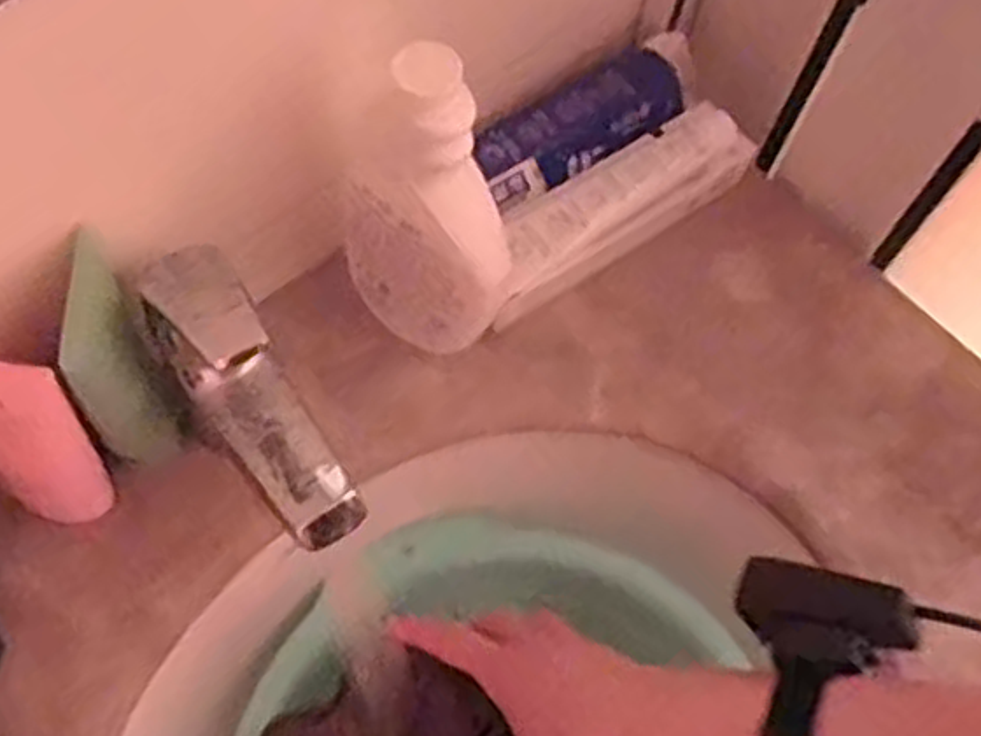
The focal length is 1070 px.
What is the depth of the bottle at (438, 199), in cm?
53.7
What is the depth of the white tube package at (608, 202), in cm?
63.8
